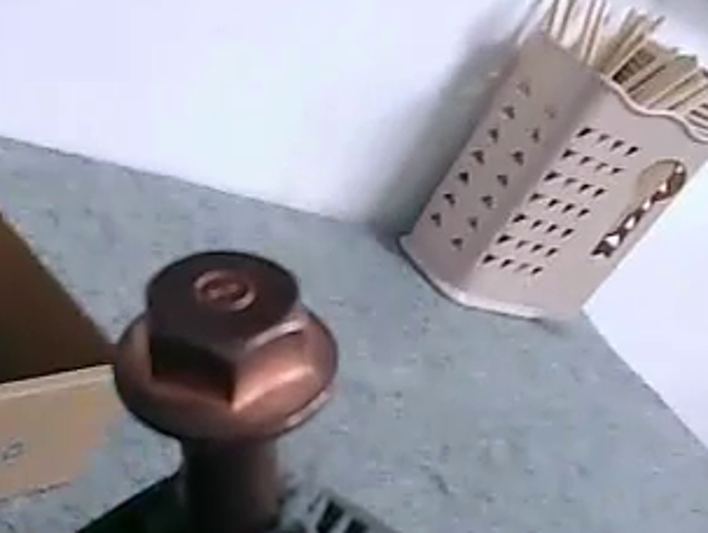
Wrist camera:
farther-by the spot at pixel <529, 176> vs the copper bolt seen at <227, 485>: 56.0 cm.
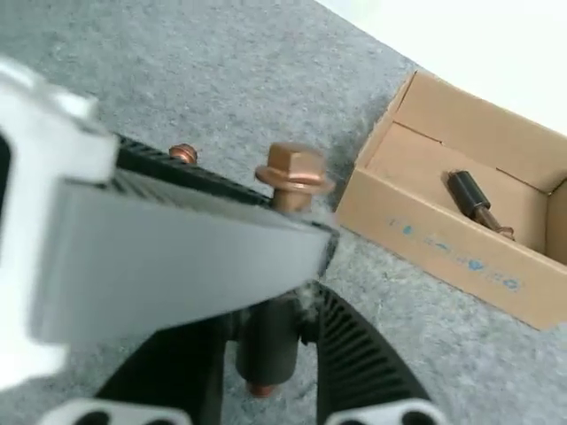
farther-by the spot at pixel <543, 55> vs the black sleeve seen at <265, 340>: 26.8 cm.
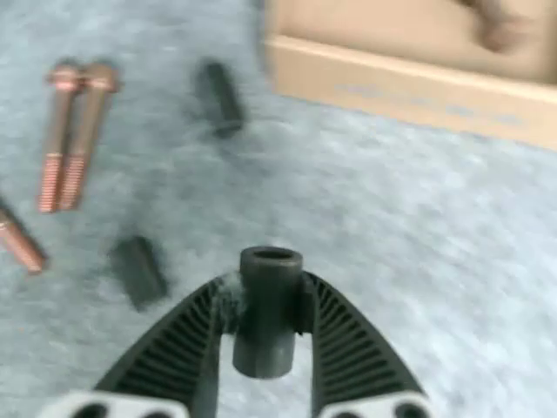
farther-by the spot at pixel <208, 64> vs the black sleeve seen at <268, 313>: 8.6 cm.
